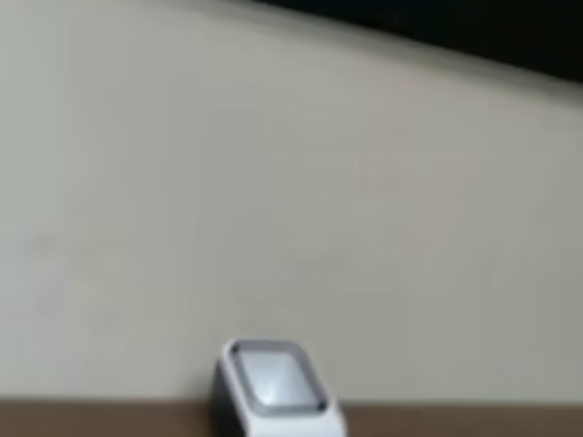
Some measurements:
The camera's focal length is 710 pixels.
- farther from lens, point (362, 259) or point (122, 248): point (362, 259)
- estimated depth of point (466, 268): 31 inches
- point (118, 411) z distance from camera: 25 inches
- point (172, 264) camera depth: 25 inches
